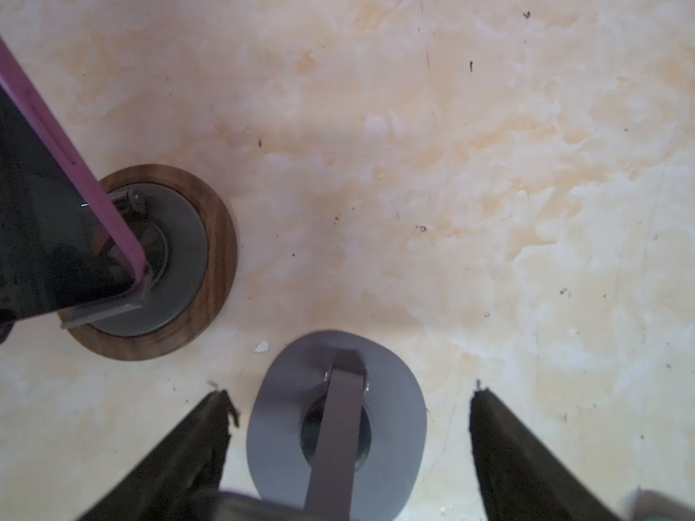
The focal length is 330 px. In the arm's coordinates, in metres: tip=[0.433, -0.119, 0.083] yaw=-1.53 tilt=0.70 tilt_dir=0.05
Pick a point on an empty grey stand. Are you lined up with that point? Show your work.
Empty grey stand: at (400, 421)
Spot straight below the gripper: (346, 371)
Error right in the picture ≈ 0.026 m
Error up in the picture ≈ -0.023 m
Picture right, in the arm's axes = (cos(yaw), sin(yaw)) = (cos(-1.53), sin(-1.53)) = (0.041, -0.999)
Picture up, in the arm's axes = (-sin(yaw), cos(yaw)) = (0.999, 0.041)
Move = error right × picture right + error up × picture up = 0.026 × (0.041, -0.999) + (-0.023) × (0.999, 0.041) = (-0.022, -0.027) m
Goal = tip + move = (0.433, -0.119) + (-0.022, -0.027) = (0.411, -0.146) m
Length of the move = √((-0.022)² + (-0.027)²) = 0.035 m
Lined up (within 0.02 m)? 0.035 ≥ 0.02, so no
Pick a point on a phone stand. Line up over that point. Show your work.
Phone stand: at (222, 258)
Spot straight below the gripper: (346, 371)
Error right in the picture ≈ -0.063 m
Error up in the picture ≈ 0.051 m
Picture right, in the arm's axes = (cos(yaw), sin(yaw)) = (cos(-1.53), sin(-1.53)) = (0.041, -0.999)
Picture up, in the arm's axes = (-sin(yaw), cos(yaw)) = (0.999, 0.041)
Move = error right × picture right + error up × picture up = -0.063 × (0.041, -0.999) + 0.051 × (0.999, 0.041) = (0.048, 0.065) m
Goal = tip + move = (0.433, -0.119) + (0.048, 0.065) = (0.481, -0.054) m
Length of the move = √(0.048² + 0.065²) = 0.081 m
Lined up already (within 0.02 m)? 0.081 ≥ 0.02, so no
